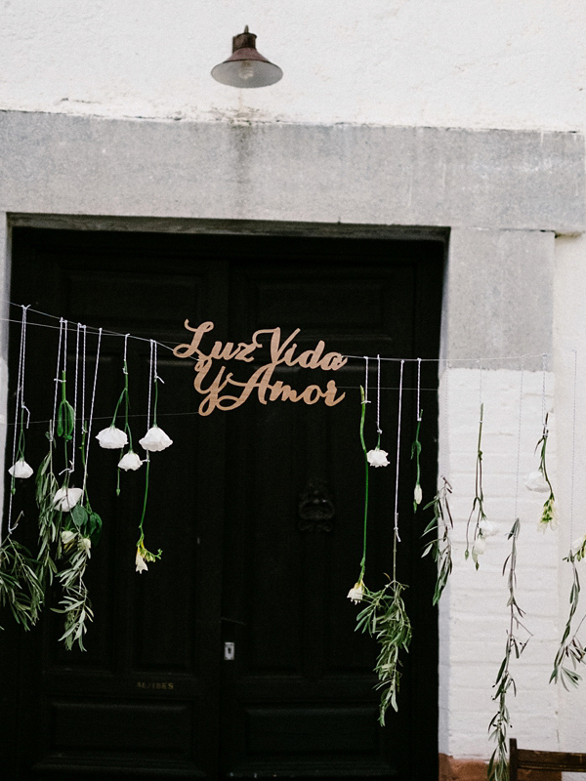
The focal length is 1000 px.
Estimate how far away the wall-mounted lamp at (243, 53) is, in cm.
385.5
